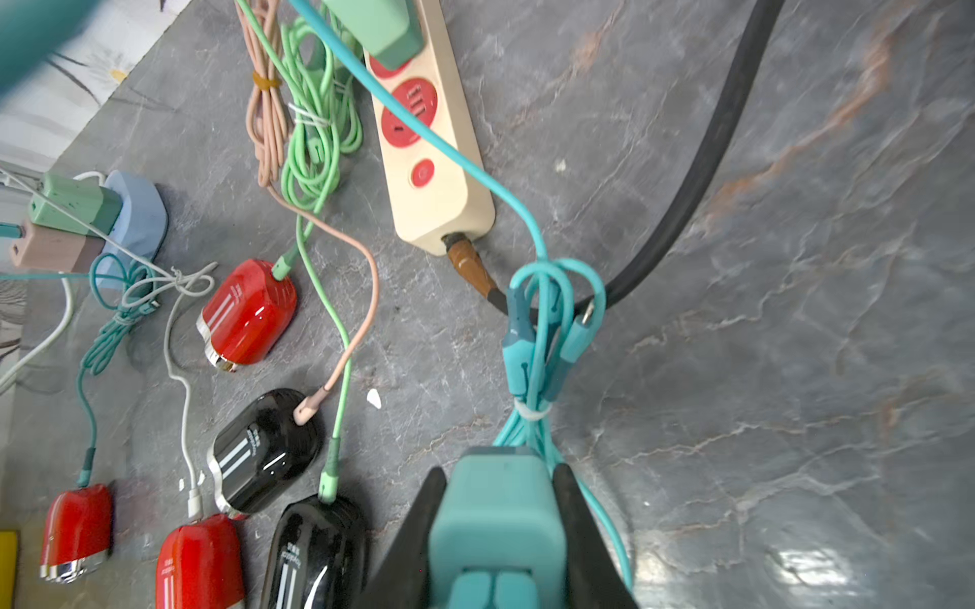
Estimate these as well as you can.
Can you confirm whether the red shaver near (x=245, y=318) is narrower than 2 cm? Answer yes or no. no
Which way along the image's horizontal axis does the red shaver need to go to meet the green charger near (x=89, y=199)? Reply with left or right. left
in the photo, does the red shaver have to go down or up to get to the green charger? up
